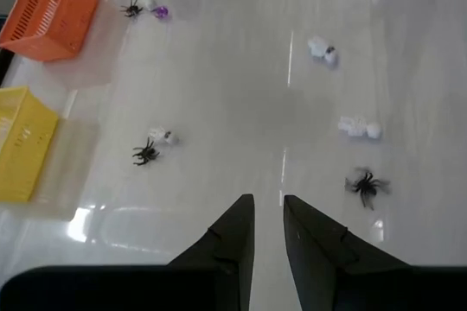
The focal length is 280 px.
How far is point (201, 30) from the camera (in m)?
0.354
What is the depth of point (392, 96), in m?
0.241
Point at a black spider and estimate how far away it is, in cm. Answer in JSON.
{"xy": [148, 155], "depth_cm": 31.1}
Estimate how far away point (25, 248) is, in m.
0.329
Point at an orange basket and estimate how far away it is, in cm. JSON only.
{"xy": [57, 22], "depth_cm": 39.5}
